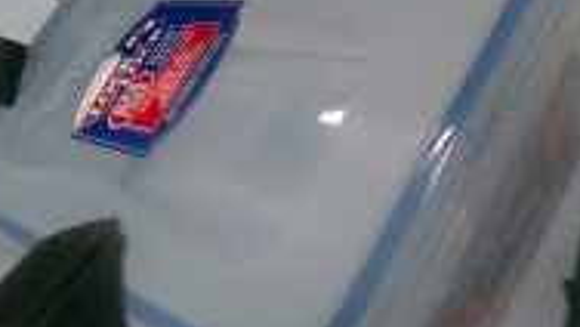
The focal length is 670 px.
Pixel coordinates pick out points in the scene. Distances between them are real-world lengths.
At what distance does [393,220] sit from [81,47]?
147 mm

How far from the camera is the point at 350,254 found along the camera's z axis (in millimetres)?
123

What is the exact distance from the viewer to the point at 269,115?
155mm

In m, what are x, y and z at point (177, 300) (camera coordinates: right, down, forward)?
(-0.024, 0.029, 0.139)

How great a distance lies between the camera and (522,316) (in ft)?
0.550

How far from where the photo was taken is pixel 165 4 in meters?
0.210

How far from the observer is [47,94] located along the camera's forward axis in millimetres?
225

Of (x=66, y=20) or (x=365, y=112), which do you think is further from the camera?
(x=66, y=20)

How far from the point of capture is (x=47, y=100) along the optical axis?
8.75 inches

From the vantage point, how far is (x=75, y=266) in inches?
3.21

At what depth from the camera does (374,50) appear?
0.483ft

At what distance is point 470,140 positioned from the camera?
0.125 meters

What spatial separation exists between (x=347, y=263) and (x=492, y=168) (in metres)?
0.034

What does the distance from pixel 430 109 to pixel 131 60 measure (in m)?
0.105

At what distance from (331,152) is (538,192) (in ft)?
0.200

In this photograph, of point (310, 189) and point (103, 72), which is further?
point (103, 72)

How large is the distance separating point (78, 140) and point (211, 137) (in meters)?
0.055

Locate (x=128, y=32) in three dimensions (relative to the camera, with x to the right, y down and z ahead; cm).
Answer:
(-5.0, -4.0, 21.3)

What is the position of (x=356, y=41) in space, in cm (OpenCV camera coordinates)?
(1.5, -2.7, 15.2)

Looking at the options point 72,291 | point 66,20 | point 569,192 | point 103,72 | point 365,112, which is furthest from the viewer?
point 66,20

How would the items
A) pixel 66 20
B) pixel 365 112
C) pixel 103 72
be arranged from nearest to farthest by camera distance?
pixel 365 112 → pixel 103 72 → pixel 66 20

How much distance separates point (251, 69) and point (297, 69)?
14mm
